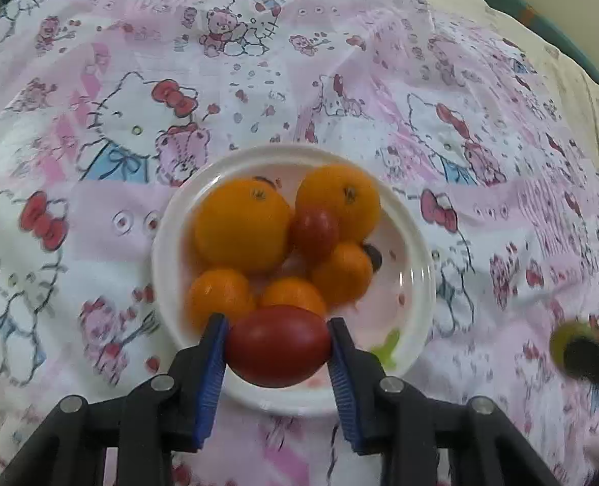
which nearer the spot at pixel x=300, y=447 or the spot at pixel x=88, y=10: the spot at pixel x=300, y=447
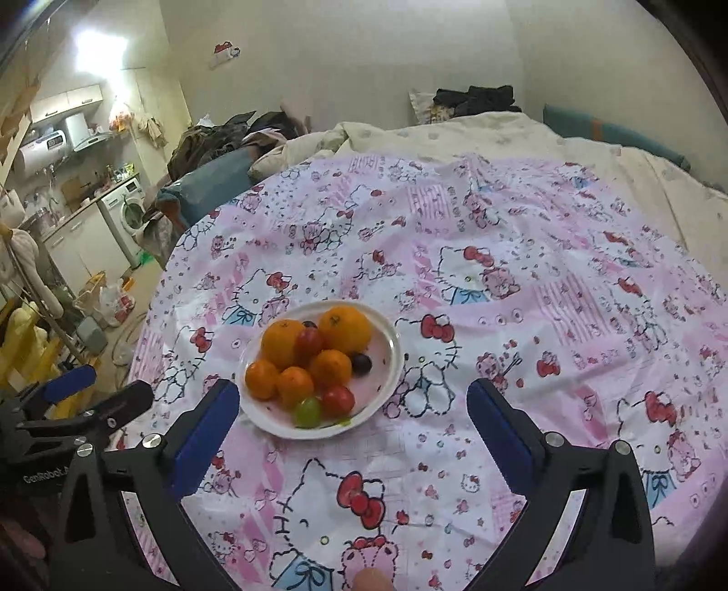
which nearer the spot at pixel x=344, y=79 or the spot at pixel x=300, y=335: the spot at pixel x=300, y=335
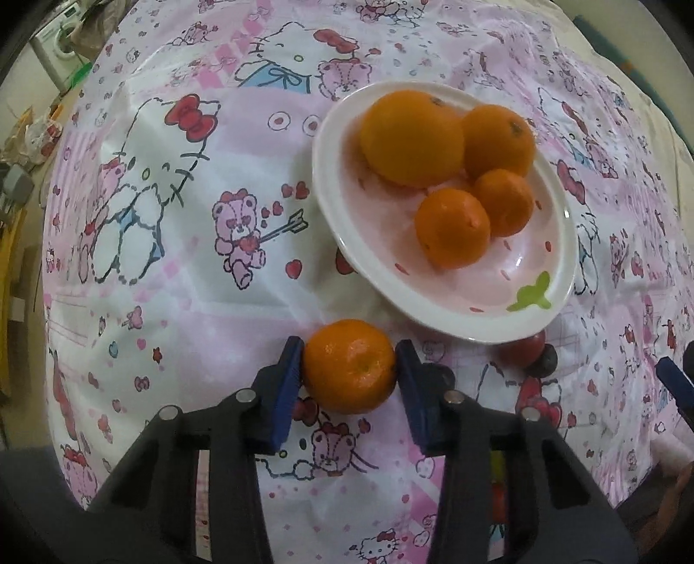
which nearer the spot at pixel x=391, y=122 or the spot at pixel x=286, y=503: the spot at pixel x=286, y=503
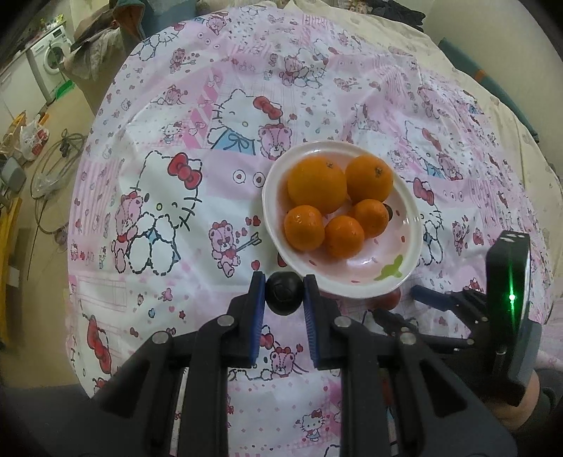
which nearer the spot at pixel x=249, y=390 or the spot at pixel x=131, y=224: the spot at pixel x=249, y=390
